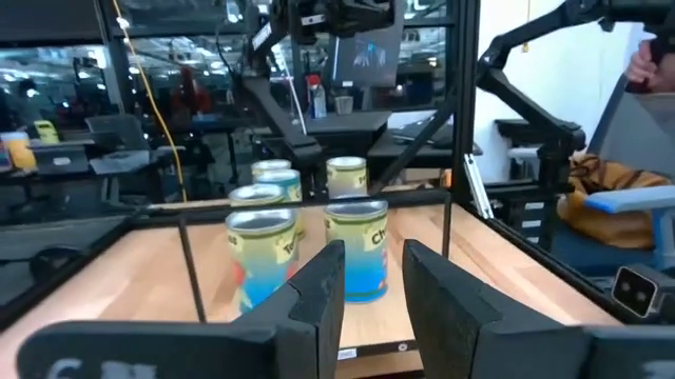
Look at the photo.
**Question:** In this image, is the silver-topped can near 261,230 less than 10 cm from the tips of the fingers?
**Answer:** No

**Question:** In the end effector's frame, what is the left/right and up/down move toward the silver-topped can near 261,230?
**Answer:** Left by 8.2 cm; down by 8.0 cm

